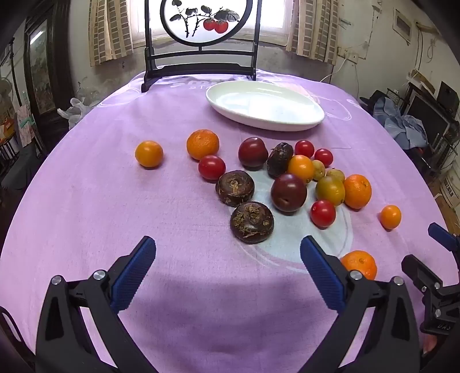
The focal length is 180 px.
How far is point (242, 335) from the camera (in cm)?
10.6
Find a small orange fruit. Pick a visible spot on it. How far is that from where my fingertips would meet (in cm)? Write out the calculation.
Where the fingertips would meet: pixel (227, 235), depth: about 13.1 cm
Small orange fruit: pixel (203, 141), depth: about 22.0 cm
Ahead = object depth - fingertip depth = 22.0 - 13.1 = 8.9 cm
Right of the fingertips: about -3.0 cm
Down from the fingertips: about -9.5 cm
Straight-line distance = sqrt(ahead^2 + right^2 + down^2) = sqrt(8.9^2 + (-3.0)^2 + (-9.5)^2) = 13.4 cm
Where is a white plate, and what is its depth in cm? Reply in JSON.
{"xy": [254, 104], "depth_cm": 36.3}
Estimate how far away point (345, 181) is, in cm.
19.2
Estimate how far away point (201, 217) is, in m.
0.180
